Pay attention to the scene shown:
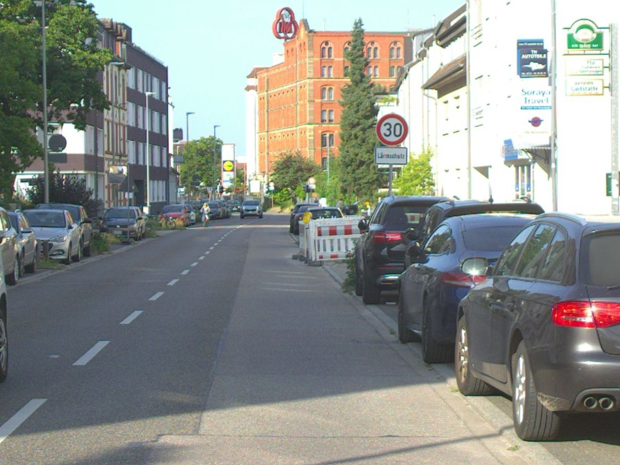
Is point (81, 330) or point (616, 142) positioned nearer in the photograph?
point (81, 330)

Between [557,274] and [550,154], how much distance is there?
38070 mm

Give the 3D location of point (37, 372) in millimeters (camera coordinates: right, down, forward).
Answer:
(-2402, 1224, 16270)

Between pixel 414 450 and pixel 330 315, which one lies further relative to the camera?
pixel 330 315

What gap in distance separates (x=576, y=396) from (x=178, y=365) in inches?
266

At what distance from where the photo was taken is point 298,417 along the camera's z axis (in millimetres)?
13049

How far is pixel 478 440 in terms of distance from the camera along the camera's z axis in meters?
11.9

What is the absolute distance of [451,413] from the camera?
43.6ft

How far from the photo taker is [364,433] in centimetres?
1227

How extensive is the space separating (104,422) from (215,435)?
41.6 inches

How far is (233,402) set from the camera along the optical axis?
1400cm

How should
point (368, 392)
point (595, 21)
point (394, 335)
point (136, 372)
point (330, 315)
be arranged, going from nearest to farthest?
point (368, 392) → point (136, 372) → point (394, 335) → point (330, 315) → point (595, 21)

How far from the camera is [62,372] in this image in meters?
16.3

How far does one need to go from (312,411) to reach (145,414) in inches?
48.0

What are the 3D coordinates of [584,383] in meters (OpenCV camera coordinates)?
(1.62, 0.88, 10.99)

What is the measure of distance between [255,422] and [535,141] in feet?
112

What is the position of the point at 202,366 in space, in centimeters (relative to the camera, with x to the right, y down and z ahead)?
(-98, 121, 1676)

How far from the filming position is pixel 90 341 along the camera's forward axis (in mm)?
19738

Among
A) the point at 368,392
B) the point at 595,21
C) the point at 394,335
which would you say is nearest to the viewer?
the point at 368,392

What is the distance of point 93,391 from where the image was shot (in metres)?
14.7

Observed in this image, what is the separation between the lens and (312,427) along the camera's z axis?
1256 cm

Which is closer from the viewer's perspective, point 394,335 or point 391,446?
point 391,446

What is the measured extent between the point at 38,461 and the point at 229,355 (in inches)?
290
